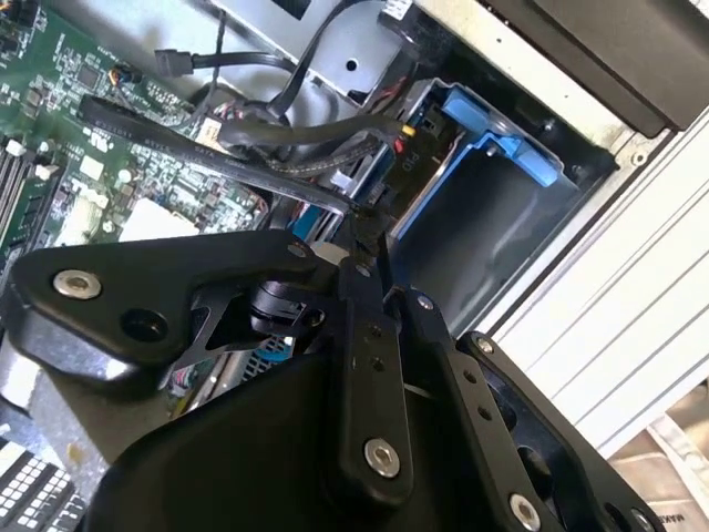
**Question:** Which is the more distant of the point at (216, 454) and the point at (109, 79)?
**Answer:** Of the point at (216, 454) and the point at (109, 79), the camera is farther from the point at (109, 79).

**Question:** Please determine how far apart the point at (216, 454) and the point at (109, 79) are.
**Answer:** The vector from the point at (216, 454) to the point at (109, 79) has a length of 0.289 m.

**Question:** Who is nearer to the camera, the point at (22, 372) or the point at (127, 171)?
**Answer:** Comparing how far the point at (22, 372) and the point at (127, 171) are from the camera, the nearer is the point at (22, 372).

